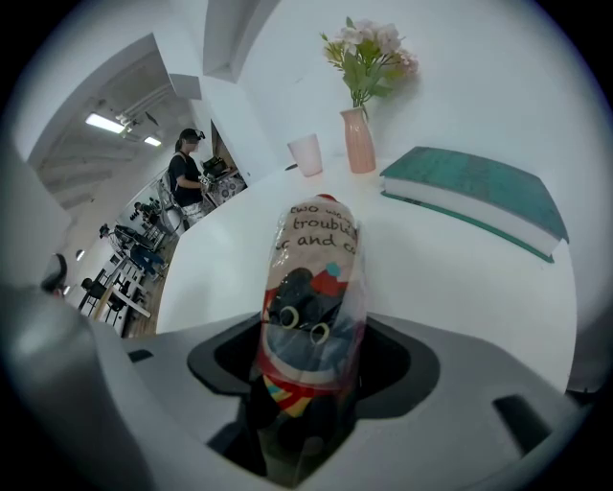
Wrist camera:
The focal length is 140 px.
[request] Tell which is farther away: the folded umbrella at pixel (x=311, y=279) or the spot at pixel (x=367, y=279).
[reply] spot at pixel (x=367, y=279)
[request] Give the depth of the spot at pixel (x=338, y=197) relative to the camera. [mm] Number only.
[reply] 246
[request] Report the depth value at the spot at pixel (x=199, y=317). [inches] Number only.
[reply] 6.3
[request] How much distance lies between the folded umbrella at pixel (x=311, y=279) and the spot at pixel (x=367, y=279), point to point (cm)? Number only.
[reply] 7.5
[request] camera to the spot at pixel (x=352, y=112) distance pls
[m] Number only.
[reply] 0.208
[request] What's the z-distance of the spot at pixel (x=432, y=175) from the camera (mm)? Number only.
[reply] 145
